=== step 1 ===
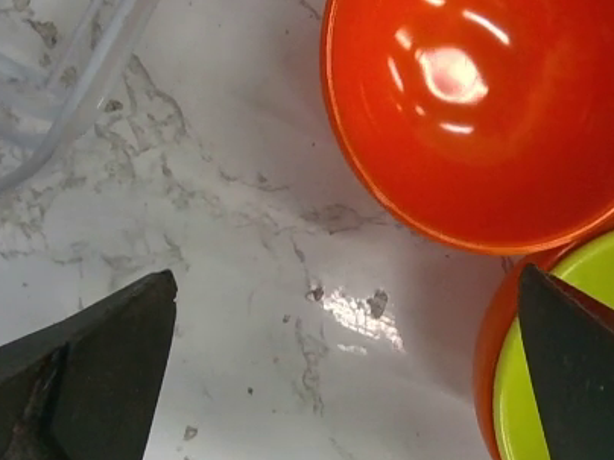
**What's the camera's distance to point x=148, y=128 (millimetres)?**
208

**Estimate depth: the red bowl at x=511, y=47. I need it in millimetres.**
195

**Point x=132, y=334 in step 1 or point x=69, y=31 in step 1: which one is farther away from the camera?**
point x=69, y=31 in step 1

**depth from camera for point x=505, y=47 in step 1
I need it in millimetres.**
195

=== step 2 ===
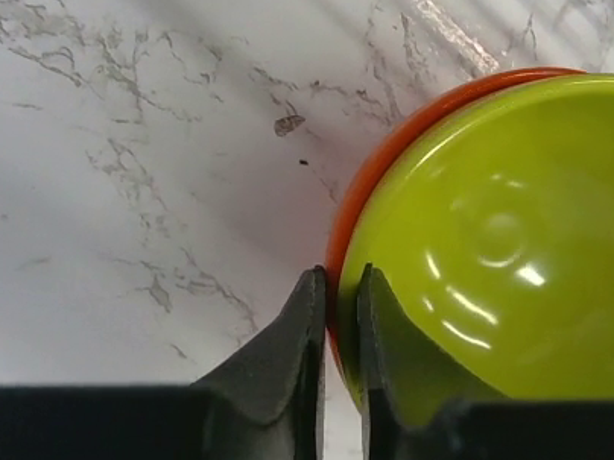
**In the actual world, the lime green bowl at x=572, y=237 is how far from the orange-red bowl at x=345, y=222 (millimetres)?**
70

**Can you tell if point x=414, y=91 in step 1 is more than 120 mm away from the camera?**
Yes.

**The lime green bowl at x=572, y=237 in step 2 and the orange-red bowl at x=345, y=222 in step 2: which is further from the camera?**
lime green bowl

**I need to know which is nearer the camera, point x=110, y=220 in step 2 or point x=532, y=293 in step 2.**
point x=532, y=293 in step 2

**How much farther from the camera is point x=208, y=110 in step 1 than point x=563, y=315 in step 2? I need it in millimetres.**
40

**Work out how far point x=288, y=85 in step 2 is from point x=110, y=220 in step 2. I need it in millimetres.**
74

